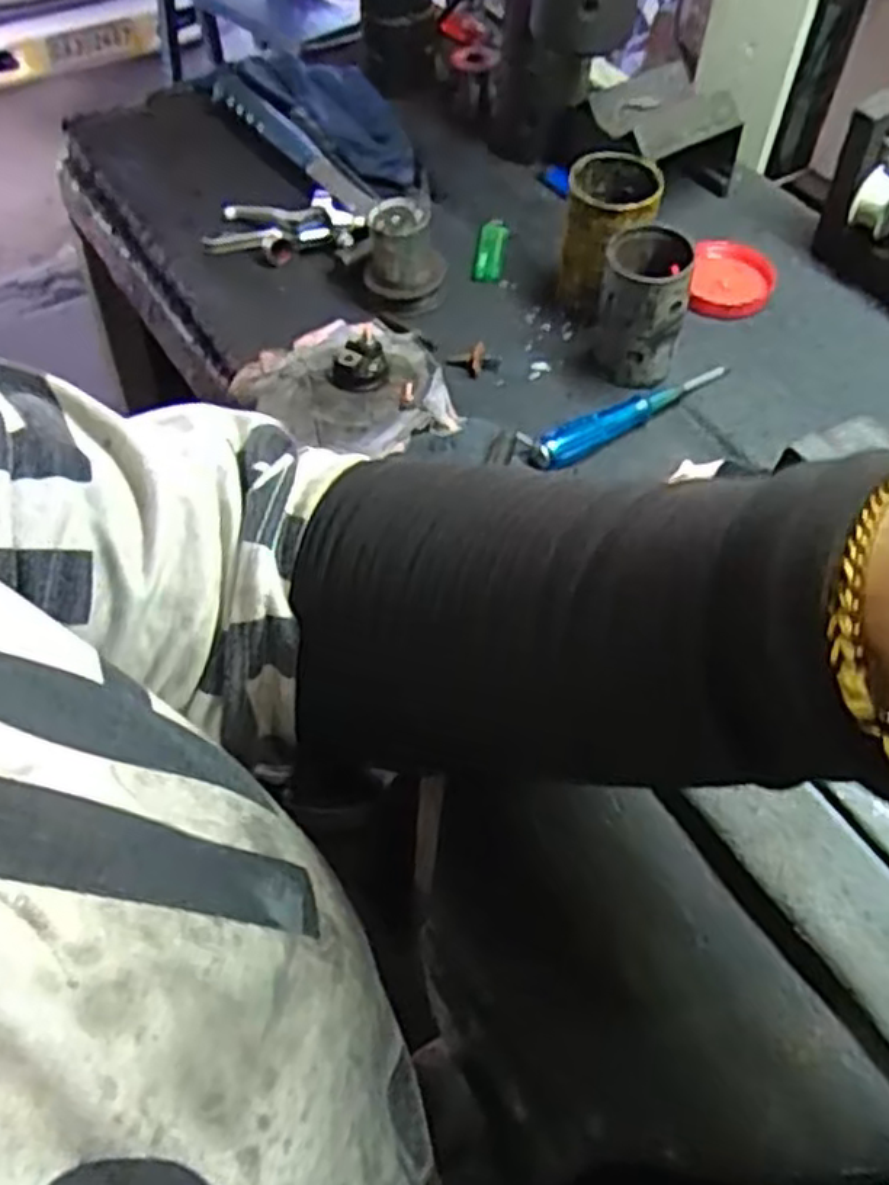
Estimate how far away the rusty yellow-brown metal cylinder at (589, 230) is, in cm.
79.4
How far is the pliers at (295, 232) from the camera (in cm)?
90.6
